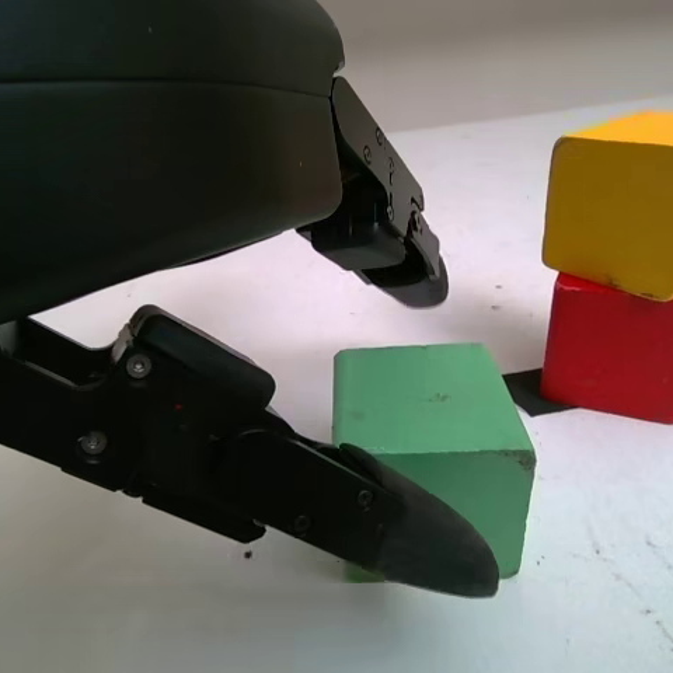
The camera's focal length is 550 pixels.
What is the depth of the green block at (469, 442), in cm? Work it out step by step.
Actual span ≈ 5.8 cm
Edge pixels: (355, 351), (531, 492)
Span in pixels = √((531 - 355)² + (492 - 351)²) = 226 px
Depth = focal length × actual span / span in pixels = 550 × 5.8 / 226 = 14.1 cm
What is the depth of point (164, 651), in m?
0.141
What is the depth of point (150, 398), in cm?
8.2
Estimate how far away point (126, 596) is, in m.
0.153
